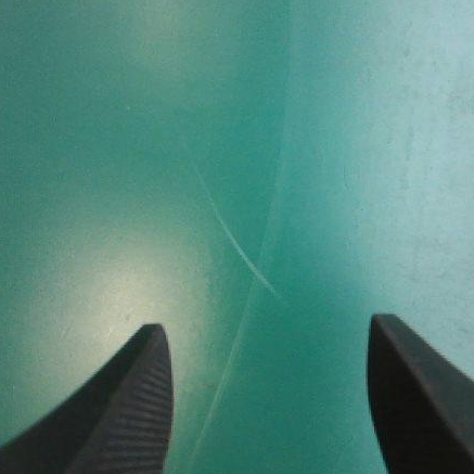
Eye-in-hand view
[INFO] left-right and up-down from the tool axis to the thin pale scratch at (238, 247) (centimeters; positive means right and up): [-1.3, -5.1]
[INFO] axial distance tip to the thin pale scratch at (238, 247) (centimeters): 17.6
